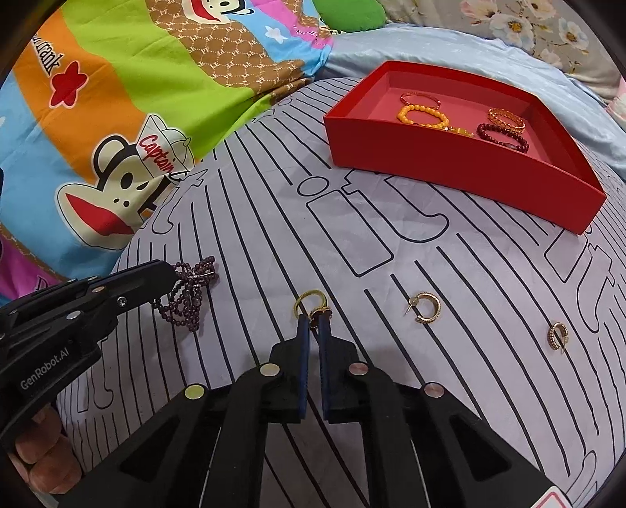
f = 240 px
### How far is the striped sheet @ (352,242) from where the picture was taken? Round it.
16 centimeters.

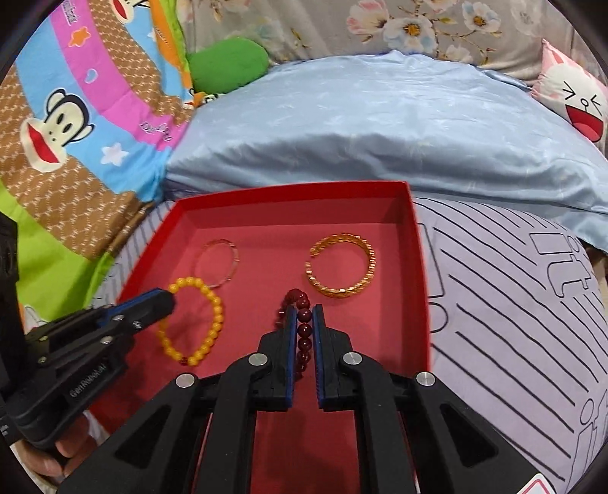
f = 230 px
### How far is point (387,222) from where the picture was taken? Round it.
21 centimeters.

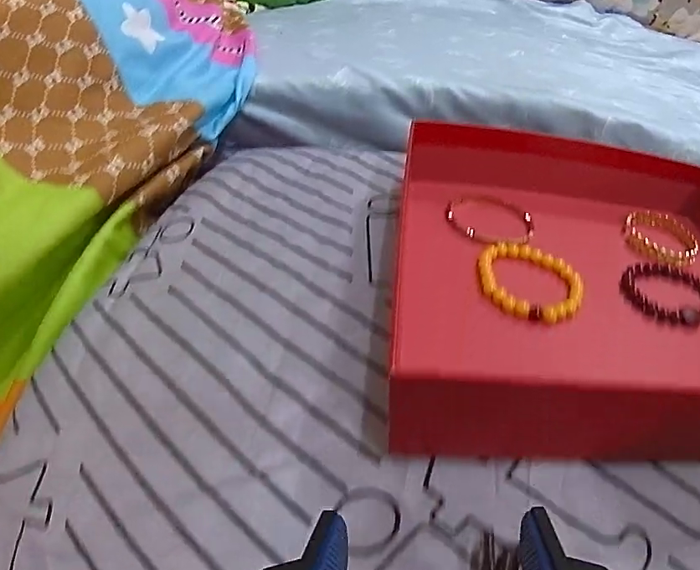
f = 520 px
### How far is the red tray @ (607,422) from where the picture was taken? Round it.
16 centimeters.

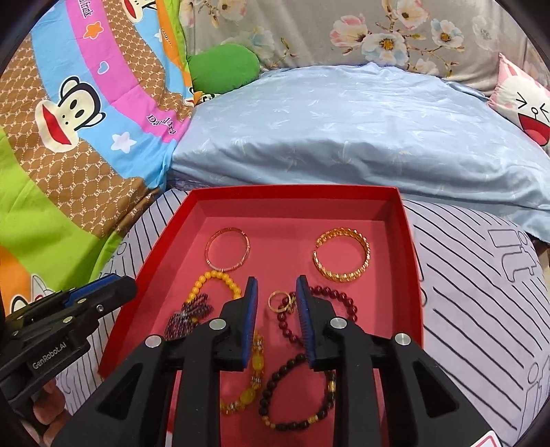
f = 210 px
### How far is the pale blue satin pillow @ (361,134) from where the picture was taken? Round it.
29 centimeters.

